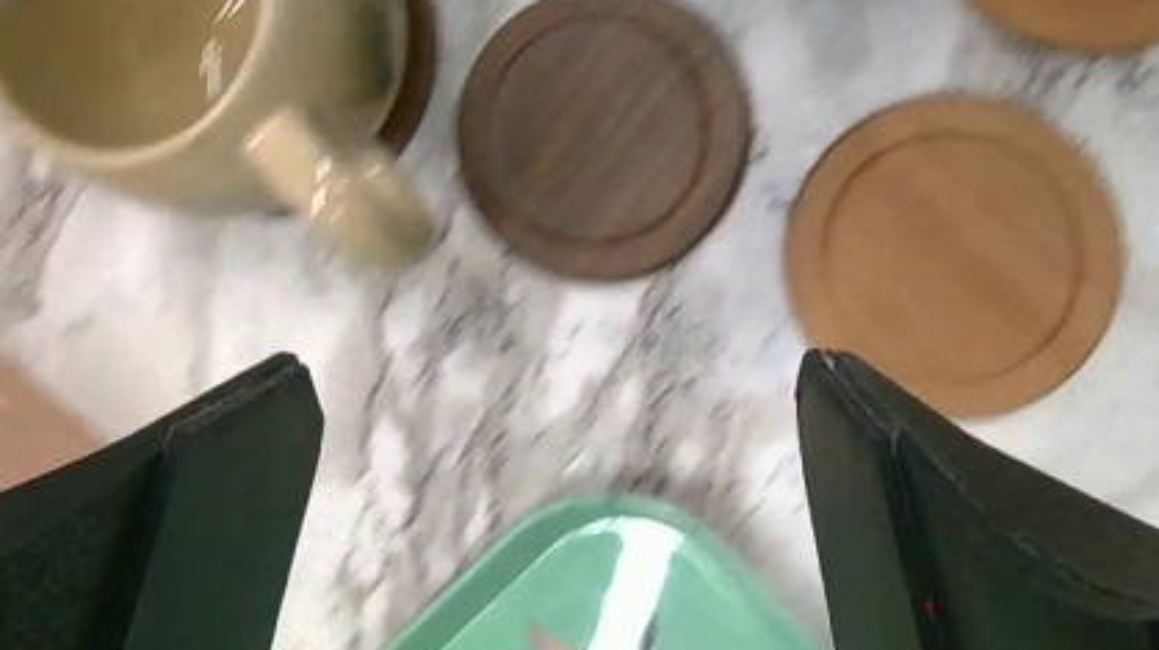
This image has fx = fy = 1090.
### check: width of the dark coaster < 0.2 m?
yes

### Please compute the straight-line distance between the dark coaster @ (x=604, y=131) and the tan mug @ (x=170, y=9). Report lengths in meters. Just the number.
0.135

